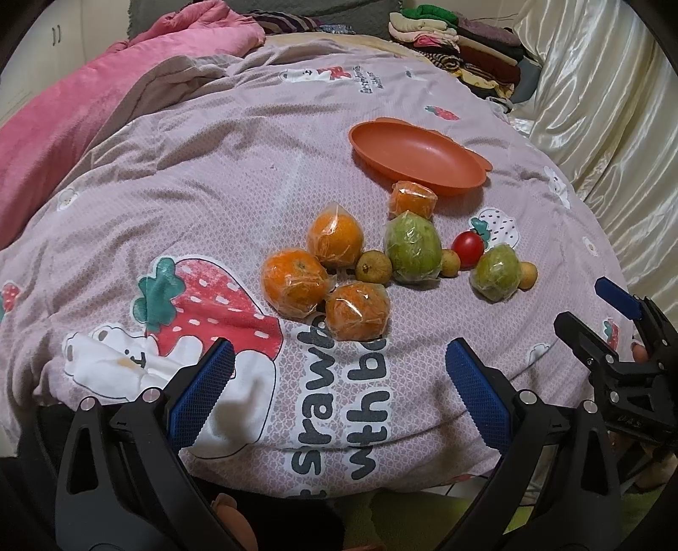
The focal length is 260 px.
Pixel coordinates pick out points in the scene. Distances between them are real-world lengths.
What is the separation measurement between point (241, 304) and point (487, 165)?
29.2 cm

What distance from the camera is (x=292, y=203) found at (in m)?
0.205

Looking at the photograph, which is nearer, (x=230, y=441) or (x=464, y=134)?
(x=230, y=441)

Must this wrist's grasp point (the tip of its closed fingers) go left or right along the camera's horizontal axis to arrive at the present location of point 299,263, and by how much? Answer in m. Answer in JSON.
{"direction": "left", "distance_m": 0.023}

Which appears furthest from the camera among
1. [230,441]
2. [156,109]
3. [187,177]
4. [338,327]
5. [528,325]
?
[156,109]

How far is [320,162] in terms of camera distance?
9.72 inches

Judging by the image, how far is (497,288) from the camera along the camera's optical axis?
0.584ft

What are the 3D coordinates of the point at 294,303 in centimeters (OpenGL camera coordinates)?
(-2.6, -1.8, -14.9)

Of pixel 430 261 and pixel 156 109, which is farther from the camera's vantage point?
pixel 156 109

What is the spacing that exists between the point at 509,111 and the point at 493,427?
1.804m

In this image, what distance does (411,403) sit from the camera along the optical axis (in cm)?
13.0

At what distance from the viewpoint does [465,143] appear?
31.4 centimetres

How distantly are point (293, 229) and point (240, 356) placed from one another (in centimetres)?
10.2

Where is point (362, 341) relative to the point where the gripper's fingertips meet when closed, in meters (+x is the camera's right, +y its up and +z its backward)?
(0.014, -0.007, -0.020)

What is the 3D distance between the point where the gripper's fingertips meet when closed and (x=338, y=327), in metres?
0.018

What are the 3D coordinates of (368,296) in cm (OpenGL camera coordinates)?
(1.8, -1.5, -15.5)

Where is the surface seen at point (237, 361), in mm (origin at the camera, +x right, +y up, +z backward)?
(-58, -52, -136)

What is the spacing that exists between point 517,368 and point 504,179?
0.258 metres

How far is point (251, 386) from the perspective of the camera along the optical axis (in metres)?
0.127

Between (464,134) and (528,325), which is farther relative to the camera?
(464,134)

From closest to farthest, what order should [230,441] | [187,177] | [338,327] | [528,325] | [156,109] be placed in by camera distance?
[230,441] → [338,327] → [528,325] → [187,177] → [156,109]

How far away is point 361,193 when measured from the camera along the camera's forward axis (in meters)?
0.227

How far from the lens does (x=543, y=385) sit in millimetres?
155

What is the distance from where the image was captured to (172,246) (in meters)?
0.169

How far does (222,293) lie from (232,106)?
278 mm

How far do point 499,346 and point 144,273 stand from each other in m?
0.264

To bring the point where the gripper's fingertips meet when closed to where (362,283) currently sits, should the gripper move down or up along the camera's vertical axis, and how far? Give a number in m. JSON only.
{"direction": "up", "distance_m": 0.027}
